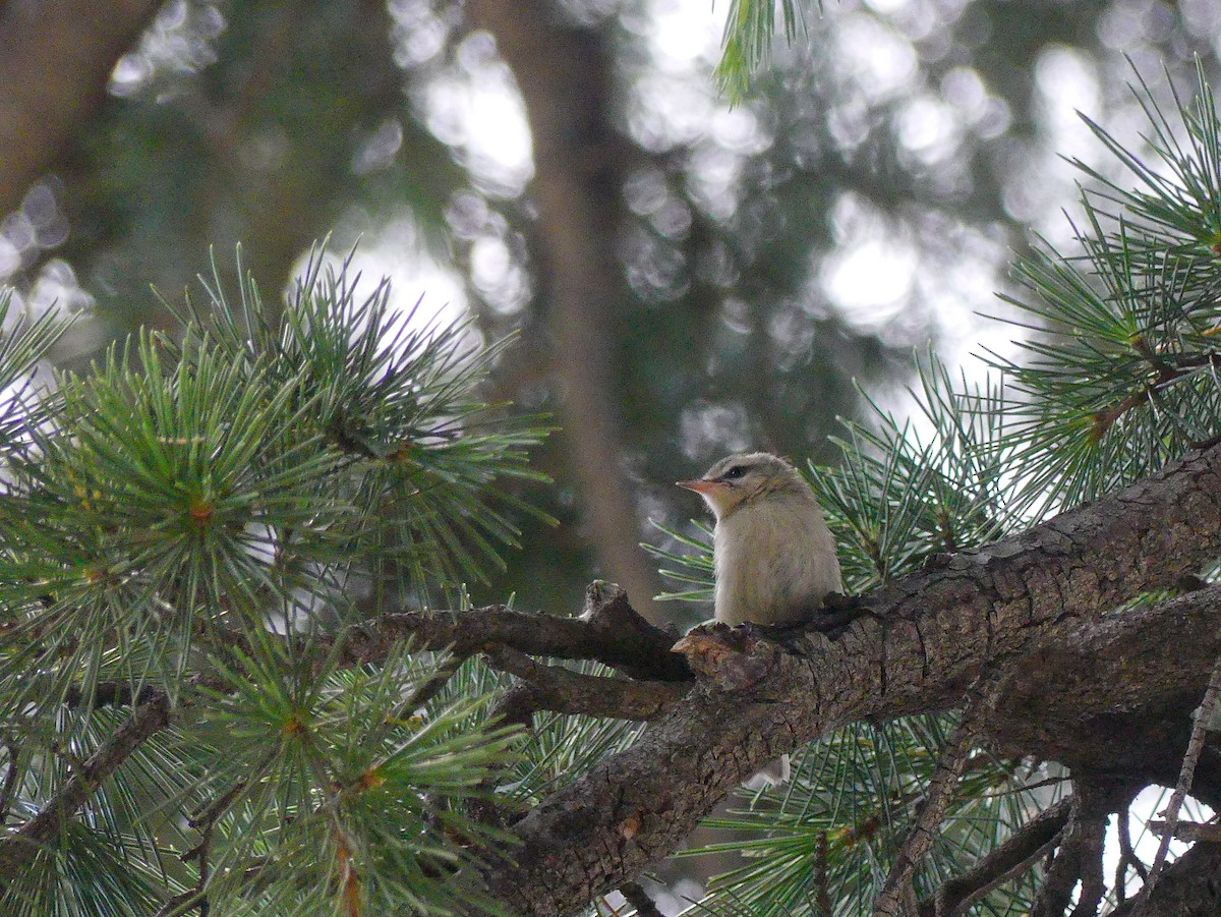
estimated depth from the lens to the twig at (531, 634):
0.434 m
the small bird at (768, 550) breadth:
0.038 m
